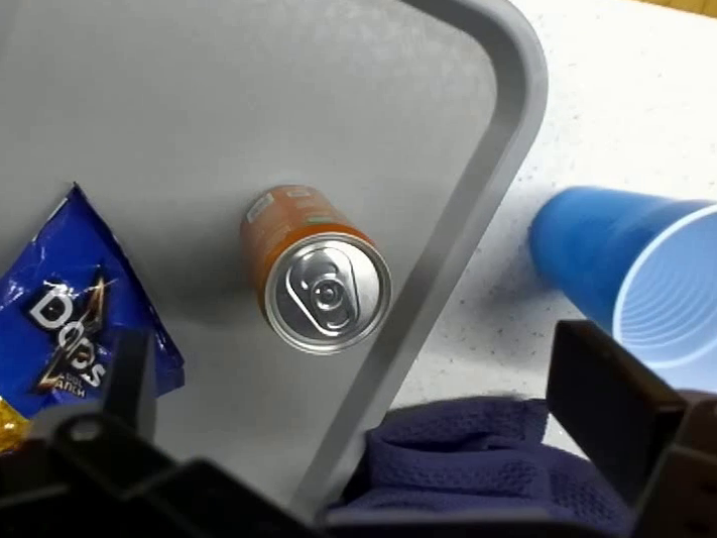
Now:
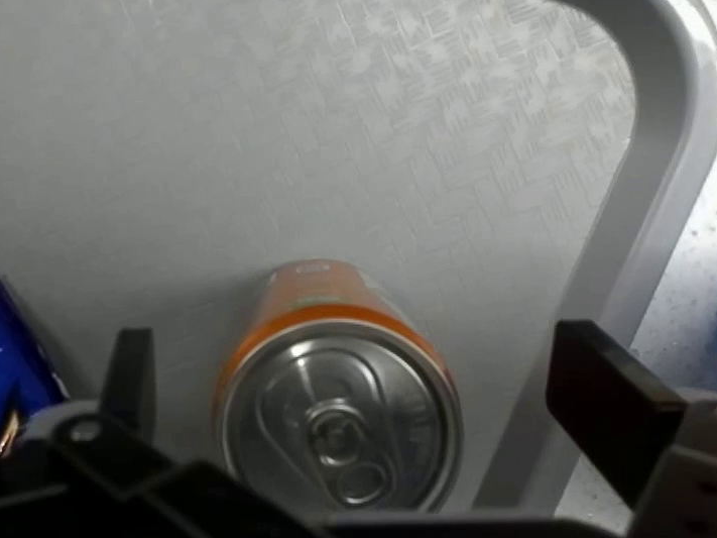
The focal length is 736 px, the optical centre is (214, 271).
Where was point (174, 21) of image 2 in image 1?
[211, 16]
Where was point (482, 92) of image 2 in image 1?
[406, 83]
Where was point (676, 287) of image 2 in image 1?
[505, 211]
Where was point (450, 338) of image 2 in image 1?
[372, 238]
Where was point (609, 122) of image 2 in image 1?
[479, 108]
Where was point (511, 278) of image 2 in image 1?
[412, 202]
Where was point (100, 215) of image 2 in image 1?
[150, 146]
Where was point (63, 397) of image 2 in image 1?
[131, 269]
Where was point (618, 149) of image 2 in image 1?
[482, 125]
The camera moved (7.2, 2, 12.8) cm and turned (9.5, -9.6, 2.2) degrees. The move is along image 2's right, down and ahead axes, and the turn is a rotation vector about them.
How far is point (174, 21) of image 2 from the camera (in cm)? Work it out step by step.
Match in image 1: (211, 16)
Lens distortion: small
Without the rotation = (211, 16) rotated by (-9.5, 9.6, -2.2) degrees = (326, 142)
Parallax in x = 326 - 174 = 152 px
Pixels from centre = 326 - 214 = 112 px
Depth = (focal length * move right - pixels from centre * move ahead) / parallax = (736 * 7.2 - 112 * 12.8) / 152 = (5299.2 - 1433.6) / 152 = 3865.6 / 152 = 25.4 cm
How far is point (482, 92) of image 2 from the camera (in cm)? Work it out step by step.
Match in image 1: (406, 83)
Lens distortion: small
Without the rotation = (406, 83) rotated by (-9.5, 9.6, -2.2) degrees = (532, 192)
Parallax in y = 192 - 92 = 100 px
Pixels from centre = 192 - 271 = -79 px
Depth = (focal length * move down - pixels from centre * move ahead) / parallax = (736 * 2 - (-79) * 12.8) / 100 = (1472 - (-1011.2)) / 100 = 2483.2 / 100 = 24.8 cm
